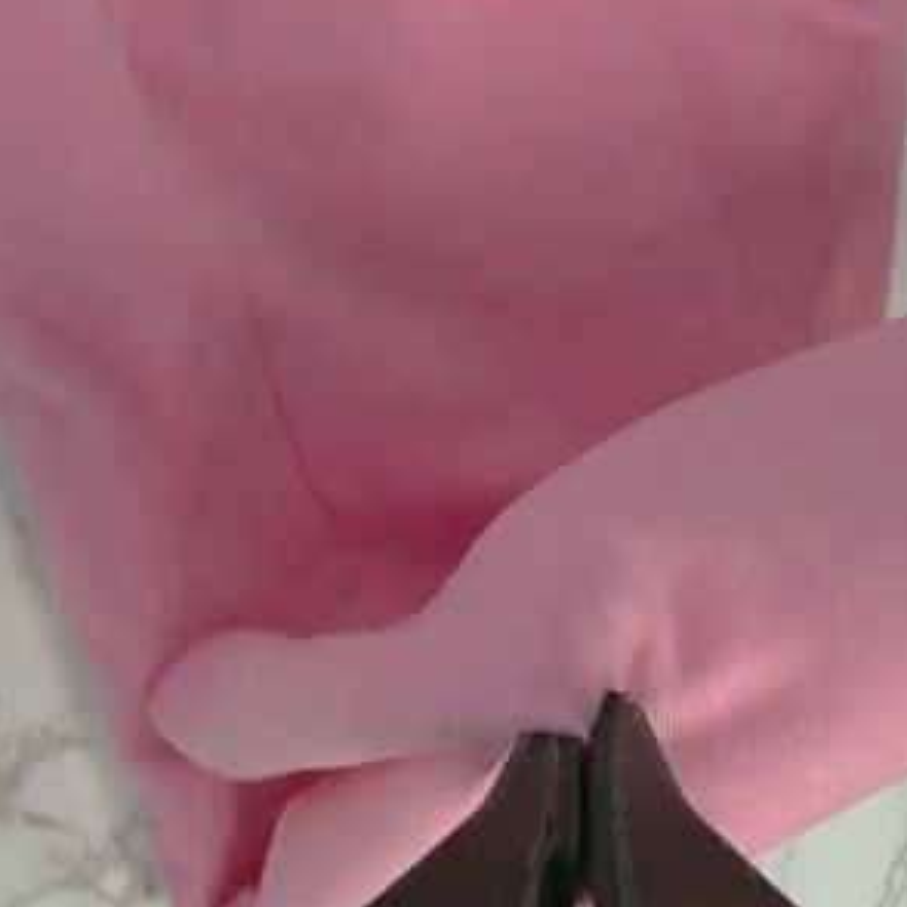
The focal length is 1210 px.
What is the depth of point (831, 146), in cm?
32.1
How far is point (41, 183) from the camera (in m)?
0.22
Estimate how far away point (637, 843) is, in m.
0.10
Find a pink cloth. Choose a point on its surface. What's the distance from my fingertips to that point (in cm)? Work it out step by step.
Where the fingertips would meet: at (586, 722), depth ≈ 14.9 cm
Pink cloth: at (825, 563), depth ≈ 17.9 cm
Forward = object depth - fingertip depth = 17.9 - 14.9 = 3.0 cm
Right of the fingertips ≈ 3.5 cm
Down from the fingertips ≈ -2.0 cm
Total distance = √(forward² + right² + down²) = √(3.0² + 3.5² + (-2.0)²) = 5.0 cm
